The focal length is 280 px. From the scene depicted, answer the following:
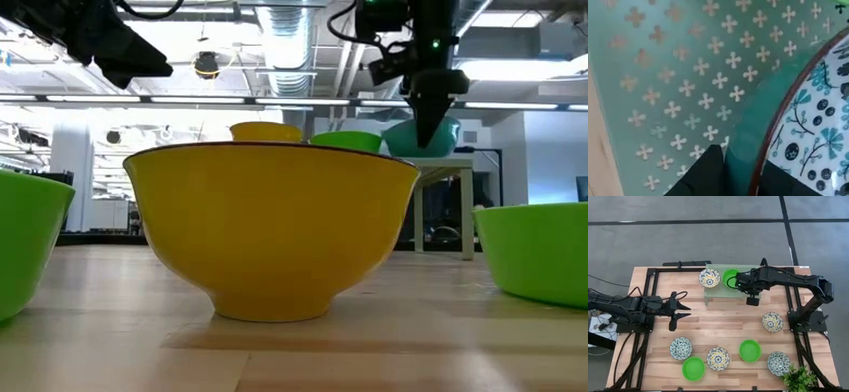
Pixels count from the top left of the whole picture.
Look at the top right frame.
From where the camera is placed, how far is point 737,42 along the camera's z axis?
0.926ft

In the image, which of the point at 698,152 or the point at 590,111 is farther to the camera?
the point at 698,152

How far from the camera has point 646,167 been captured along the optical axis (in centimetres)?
26.9

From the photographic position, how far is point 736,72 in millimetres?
289

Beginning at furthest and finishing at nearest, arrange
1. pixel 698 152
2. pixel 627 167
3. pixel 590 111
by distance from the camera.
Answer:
pixel 698 152
pixel 627 167
pixel 590 111

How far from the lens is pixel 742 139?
0.303ft

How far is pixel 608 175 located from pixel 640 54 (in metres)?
0.12

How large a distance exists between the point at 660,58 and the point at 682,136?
79 mm

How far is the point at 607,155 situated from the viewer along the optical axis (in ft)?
0.82

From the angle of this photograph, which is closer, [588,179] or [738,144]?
[738,144]

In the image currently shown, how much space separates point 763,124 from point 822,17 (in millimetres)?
272

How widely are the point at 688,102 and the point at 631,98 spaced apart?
5.5 cm

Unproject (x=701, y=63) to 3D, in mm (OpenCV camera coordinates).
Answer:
(-16, -32, 272)

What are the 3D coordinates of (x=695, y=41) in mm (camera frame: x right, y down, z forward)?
(-22, -52, 265)

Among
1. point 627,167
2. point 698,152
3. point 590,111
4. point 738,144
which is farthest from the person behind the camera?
point 698,152

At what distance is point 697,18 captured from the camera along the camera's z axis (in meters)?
0.26

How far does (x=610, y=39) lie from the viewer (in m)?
0.23

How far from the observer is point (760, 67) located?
0.980ft

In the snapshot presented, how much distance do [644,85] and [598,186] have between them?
0.341 ft

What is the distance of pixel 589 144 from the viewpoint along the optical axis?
0.24 metres

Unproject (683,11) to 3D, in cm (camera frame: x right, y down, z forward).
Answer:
(-3.2, -7.8, 25.4)

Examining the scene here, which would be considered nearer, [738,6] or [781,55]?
[738,6]

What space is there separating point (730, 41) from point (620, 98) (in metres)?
0.12
